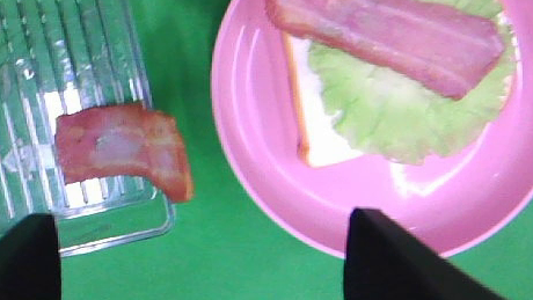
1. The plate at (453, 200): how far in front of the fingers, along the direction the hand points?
The plate at (453, 200) is 20.4 cm ahead.
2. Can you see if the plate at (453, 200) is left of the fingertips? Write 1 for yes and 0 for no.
0
